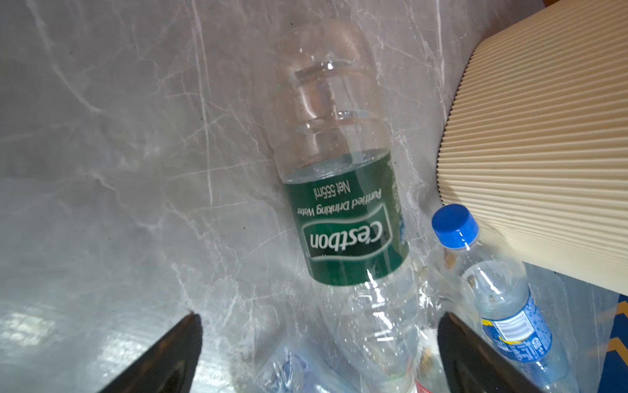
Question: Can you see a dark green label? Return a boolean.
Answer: true

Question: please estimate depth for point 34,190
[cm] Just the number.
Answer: 11.5

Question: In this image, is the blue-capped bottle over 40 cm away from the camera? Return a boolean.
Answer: false

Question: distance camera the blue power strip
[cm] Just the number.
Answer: not visible

